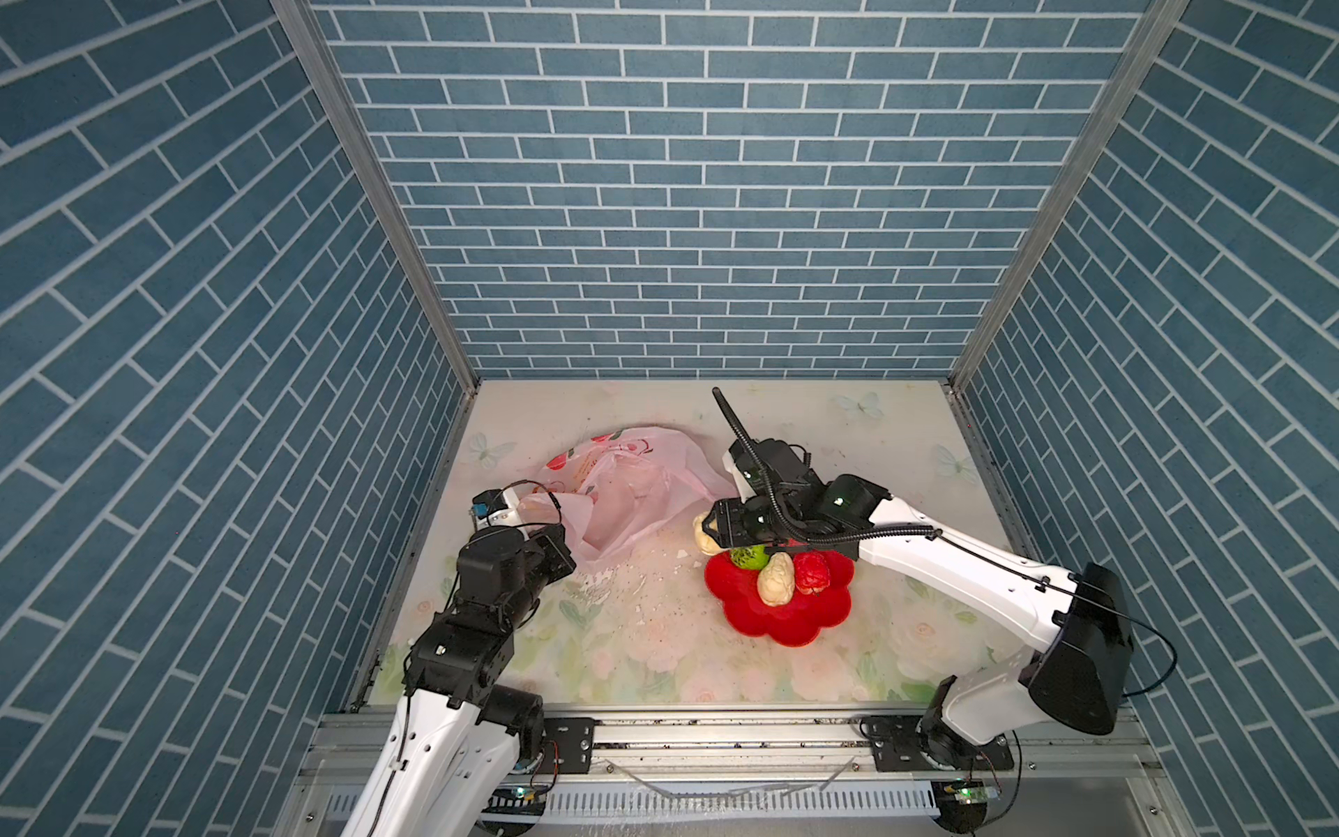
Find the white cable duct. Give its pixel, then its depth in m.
(881, 794), 0.718 m
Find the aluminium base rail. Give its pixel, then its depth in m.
(1072, 789), 0.763 m
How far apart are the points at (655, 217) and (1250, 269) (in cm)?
83.8
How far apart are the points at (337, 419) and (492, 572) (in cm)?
47.6
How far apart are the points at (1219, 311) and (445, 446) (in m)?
1.35
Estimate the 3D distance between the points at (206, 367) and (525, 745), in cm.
59.4
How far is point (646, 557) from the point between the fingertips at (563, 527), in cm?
23.3
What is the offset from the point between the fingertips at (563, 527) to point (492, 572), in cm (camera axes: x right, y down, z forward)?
-1.3, 0.0, -23.4
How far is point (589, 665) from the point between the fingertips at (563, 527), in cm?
24.6
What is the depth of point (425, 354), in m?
1.08
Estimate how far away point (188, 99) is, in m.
0.56
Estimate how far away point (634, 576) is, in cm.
92.4
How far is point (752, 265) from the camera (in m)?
1.03
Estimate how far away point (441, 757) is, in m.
0.47
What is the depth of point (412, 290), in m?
1.04
